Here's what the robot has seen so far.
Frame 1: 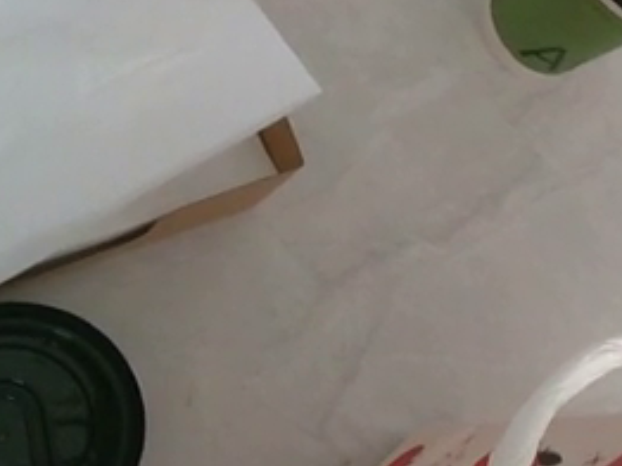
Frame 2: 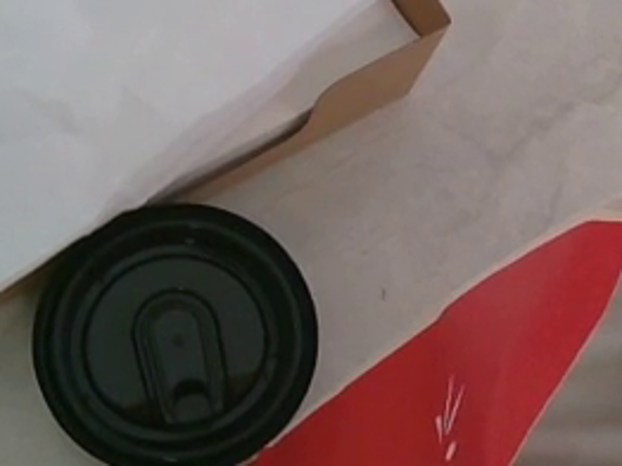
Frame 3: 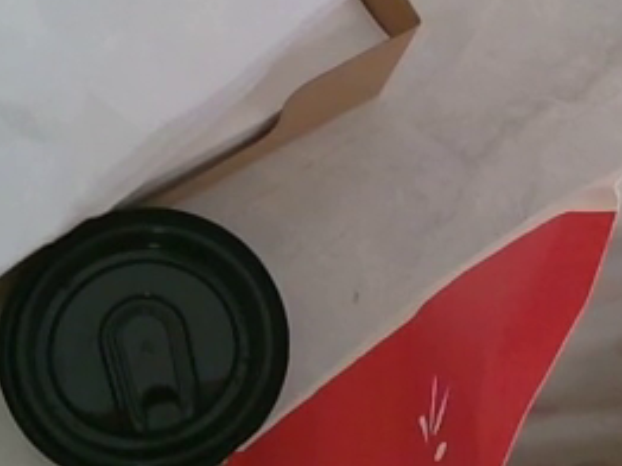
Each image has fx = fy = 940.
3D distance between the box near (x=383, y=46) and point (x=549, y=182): 10.7 cm
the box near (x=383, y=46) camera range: 35.2 cm
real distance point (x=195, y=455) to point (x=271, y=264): 8.3 cm
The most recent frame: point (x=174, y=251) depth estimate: 33.4 cm
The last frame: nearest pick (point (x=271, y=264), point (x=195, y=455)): Point (x=195, y=455)
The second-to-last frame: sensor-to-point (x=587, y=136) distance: 41.8 cm
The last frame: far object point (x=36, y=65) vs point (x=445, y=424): Point (x=36, y=65)
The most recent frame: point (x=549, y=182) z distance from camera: 40.8 cm
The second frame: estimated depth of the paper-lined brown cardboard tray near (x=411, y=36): 37.6 cm
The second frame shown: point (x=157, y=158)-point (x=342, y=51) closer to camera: Point (x=157, y=158)
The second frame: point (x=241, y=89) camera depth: 30.9 cm
